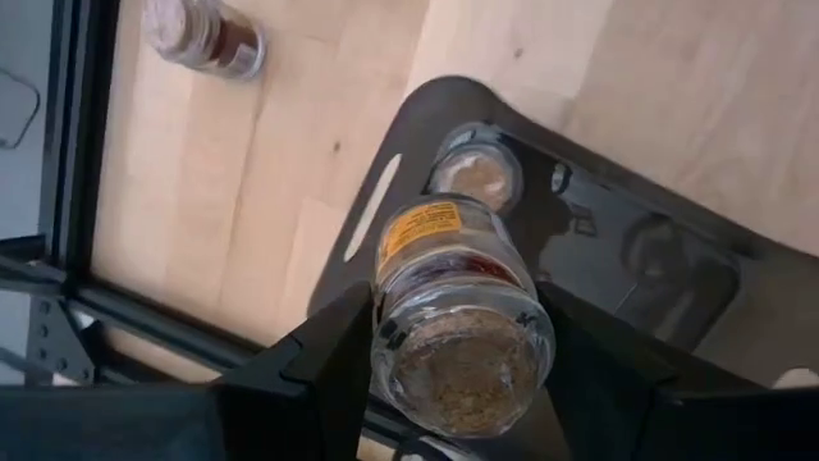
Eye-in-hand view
At full length, the small round spice jar @ (448, 275) measures close to 6.0 cm.
The estimated width of the small round spice jar @ (448, 275) is 3.6 cm.
In camera coordinates, the small round spice jar @ (448, 275) has a depth of 8.4 cm.
